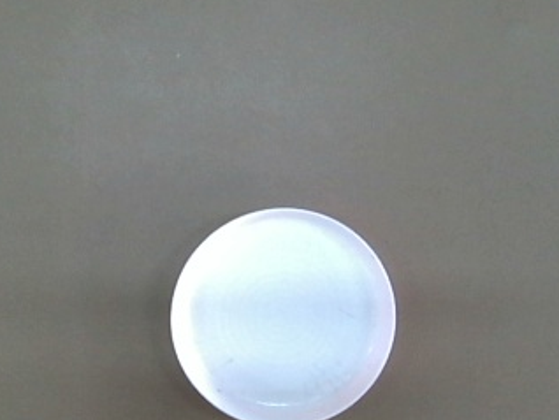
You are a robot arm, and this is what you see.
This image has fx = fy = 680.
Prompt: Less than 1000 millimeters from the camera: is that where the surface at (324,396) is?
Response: yep

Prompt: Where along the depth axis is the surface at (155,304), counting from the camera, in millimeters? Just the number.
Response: 569

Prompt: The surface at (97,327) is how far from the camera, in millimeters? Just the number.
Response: 566

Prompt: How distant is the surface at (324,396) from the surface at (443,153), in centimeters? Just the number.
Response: 22.6

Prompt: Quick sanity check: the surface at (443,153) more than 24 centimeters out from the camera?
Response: yep

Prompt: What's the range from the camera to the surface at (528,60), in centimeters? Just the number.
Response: 58.6

